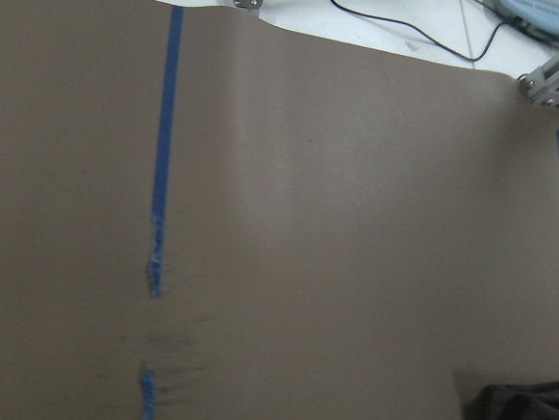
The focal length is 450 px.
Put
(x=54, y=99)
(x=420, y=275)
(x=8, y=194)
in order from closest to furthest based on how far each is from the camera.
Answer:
(x=8, y=194) < (x=54, y=99) < (x=420, y=275)

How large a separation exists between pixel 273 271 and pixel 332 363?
7.9 centimetres

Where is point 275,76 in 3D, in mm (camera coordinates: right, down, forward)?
(-3, -119, 403)

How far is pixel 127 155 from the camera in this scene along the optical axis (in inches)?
13.30

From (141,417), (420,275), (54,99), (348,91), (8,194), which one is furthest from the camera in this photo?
(348,91)

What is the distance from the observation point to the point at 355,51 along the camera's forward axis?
0.440 metres

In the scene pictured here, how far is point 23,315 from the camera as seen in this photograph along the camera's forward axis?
280 mm

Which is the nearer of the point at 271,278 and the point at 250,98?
the point at 271,278

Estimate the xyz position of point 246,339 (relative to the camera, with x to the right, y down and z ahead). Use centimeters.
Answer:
(-2.3, 9.1, 31.2)

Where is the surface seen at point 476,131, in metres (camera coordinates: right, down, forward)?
(0.196, -0.078, 0.446)

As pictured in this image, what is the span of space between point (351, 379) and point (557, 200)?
286 millimetres

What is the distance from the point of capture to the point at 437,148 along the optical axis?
1.393 ft

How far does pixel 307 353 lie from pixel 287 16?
43.0 cm

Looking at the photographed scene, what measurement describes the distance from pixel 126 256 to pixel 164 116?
0.388ft

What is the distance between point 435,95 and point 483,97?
58 mm

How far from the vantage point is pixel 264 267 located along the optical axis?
0.335 metres

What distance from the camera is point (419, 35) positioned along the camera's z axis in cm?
63.1

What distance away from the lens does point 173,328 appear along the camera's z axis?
30.2cm

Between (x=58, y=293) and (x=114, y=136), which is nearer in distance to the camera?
(x=58, y=293)

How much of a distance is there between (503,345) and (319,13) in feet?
1.479

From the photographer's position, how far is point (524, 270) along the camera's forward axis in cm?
40.1

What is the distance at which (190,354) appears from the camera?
0.299m

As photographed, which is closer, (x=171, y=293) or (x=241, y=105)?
(x=171, y=293)
